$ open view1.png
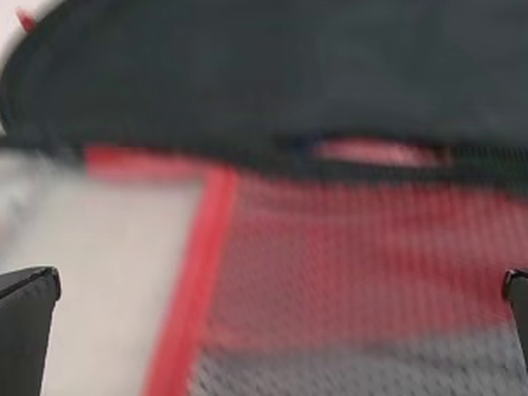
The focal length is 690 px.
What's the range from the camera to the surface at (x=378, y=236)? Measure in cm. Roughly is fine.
About 22 cm from the camera.
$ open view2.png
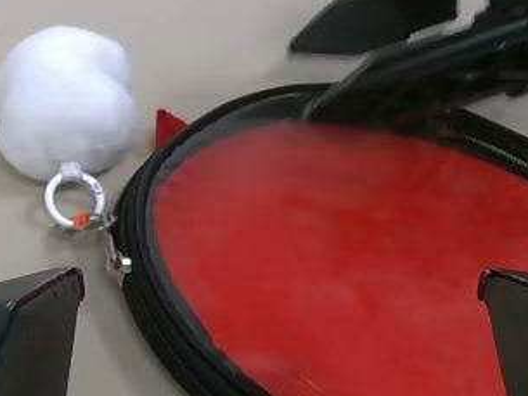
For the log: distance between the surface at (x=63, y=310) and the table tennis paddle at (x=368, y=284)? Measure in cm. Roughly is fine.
Roughly 15 cm in a straight line.
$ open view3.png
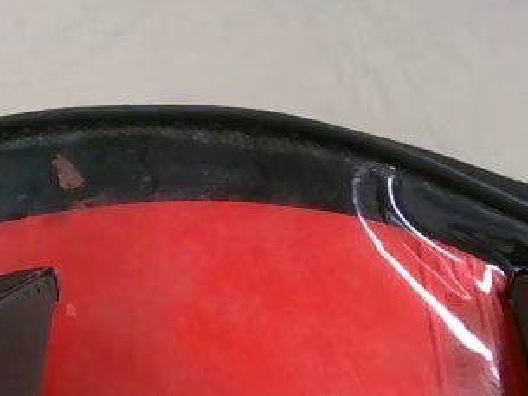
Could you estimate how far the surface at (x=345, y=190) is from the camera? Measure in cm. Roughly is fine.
It's about 12 cm away.
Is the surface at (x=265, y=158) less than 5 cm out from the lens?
No
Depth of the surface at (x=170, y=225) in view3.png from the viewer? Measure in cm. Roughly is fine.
Somewhere near 12 cm.
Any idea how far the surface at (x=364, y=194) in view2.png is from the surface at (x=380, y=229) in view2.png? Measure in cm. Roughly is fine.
About 2 cm.
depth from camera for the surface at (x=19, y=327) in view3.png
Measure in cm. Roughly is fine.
About 9 cm from the camera.
